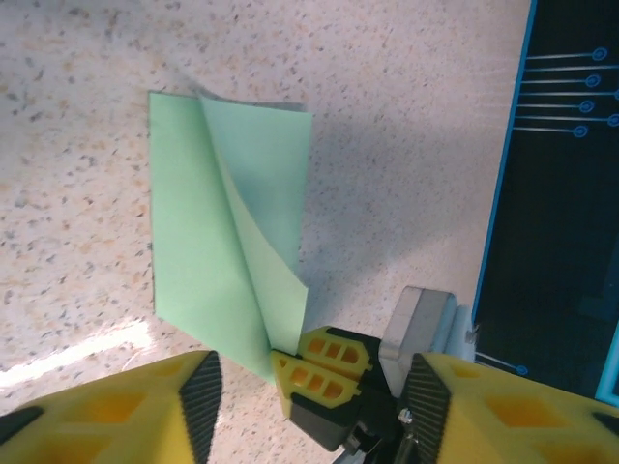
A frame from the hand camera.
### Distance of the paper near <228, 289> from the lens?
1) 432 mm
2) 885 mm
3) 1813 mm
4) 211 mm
4)

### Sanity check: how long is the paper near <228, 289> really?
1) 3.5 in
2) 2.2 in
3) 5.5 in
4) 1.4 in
3)

